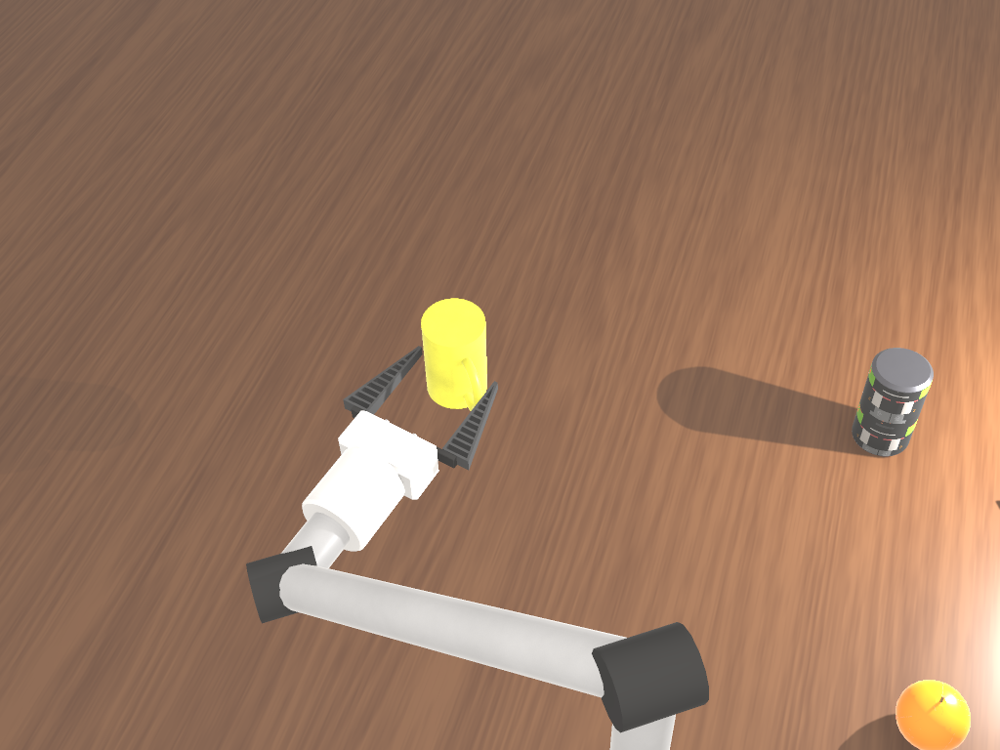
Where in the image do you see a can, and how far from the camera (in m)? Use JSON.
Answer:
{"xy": [892, 401], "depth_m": 1.291}

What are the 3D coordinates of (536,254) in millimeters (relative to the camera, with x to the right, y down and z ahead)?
(50, -165, 1609)

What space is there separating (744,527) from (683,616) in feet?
0.445

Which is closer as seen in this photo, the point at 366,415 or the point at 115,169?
the point at 366,415

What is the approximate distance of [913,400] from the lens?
1.287 metres

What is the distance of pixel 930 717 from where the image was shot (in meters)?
1.093

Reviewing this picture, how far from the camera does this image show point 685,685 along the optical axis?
777mm

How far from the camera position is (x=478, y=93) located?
1859 mm

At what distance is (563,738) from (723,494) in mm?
345

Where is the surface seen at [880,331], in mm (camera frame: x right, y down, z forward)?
(483, -55, 1495)

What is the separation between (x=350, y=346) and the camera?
150.6cm

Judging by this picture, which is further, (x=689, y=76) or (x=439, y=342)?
(x=689, y=76)

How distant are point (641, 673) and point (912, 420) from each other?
0.674m

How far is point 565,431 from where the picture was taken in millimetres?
1404

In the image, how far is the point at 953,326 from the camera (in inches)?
58.94

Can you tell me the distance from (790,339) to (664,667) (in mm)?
797

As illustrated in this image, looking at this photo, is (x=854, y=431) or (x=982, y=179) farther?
(x=982, y=179)

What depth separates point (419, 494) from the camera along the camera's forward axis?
117.5 centimetres
